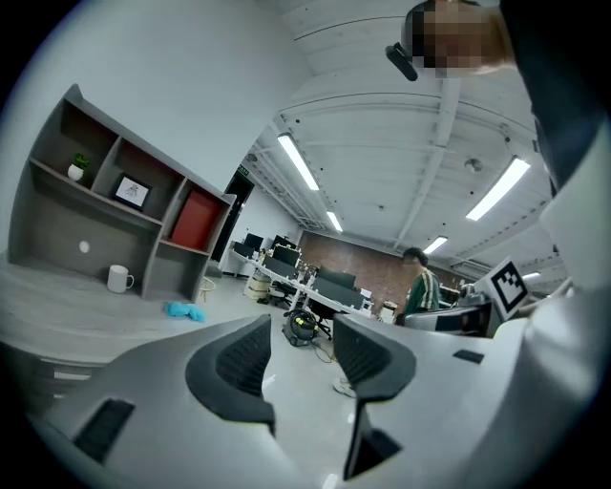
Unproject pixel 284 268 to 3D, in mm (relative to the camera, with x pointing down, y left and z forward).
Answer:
(469, 383, 2700)

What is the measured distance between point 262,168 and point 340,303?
134.84 inches

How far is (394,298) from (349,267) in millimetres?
1812

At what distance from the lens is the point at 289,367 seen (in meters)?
1.34

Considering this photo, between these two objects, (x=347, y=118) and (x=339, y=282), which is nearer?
(x=347, y=118)

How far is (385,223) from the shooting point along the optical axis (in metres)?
3.61

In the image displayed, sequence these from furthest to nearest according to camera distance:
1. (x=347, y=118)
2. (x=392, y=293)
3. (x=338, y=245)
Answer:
(x=338, y=245)
(x=392, y=293)
(x=347, y=118)

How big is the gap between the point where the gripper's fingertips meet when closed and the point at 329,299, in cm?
226.4

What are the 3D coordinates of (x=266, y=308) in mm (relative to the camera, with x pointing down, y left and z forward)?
(1322, 791, 2792)

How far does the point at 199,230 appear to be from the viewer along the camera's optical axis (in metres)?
0.66

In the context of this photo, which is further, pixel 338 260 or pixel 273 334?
pixel 338 260

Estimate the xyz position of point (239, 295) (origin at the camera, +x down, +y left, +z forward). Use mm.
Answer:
(1093, 1398, 2817)

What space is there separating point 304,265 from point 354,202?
6.379 feet

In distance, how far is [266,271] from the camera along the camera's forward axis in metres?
2.84

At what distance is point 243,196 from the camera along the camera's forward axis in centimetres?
374.9

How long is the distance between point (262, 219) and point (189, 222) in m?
3.86

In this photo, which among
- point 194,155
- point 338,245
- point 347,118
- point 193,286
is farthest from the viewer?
point 338,245

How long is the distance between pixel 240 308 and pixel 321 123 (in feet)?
10.44

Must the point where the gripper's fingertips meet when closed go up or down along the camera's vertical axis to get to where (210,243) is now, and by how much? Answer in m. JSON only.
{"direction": "up", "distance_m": 0.059}

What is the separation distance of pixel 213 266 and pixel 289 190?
2790mm

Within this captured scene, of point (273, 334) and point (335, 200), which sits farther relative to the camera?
point (335, 200)

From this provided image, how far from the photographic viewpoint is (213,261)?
3.43 m

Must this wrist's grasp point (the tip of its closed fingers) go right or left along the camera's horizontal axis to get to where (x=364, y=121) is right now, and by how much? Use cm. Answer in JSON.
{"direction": "right", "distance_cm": 72.2}

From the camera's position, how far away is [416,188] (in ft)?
6.62

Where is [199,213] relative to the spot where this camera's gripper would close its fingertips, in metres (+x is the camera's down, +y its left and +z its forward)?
(-0.212, 0.555, 0.531)

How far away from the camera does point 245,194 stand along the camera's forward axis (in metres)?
3.76

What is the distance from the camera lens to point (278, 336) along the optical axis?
191.8cm
